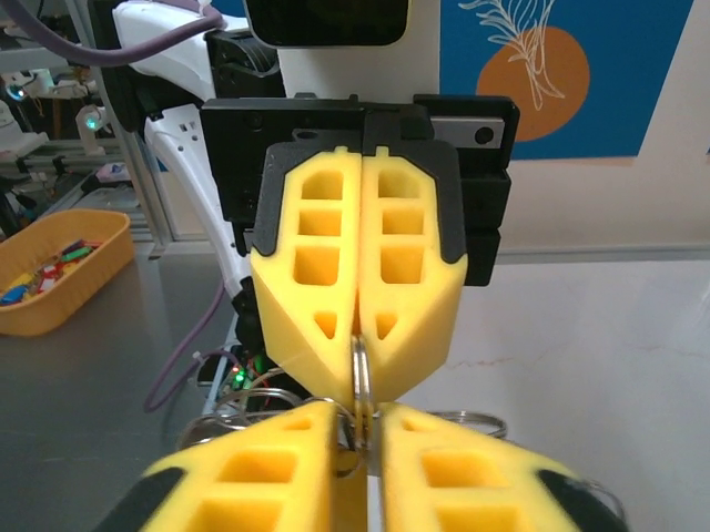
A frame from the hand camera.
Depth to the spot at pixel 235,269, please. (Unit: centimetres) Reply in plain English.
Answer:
42.1 centimetres from the camera.
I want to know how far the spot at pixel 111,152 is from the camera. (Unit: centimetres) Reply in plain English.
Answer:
Around 108.8 centimetres.
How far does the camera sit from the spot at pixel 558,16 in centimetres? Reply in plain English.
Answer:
About 56.9 centimetres from the camera.
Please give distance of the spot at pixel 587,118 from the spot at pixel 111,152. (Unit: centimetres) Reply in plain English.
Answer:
My estimate is 105.7 centimetres.
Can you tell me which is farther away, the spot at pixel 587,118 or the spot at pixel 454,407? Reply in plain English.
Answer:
It's the spot at pixel 587,118.
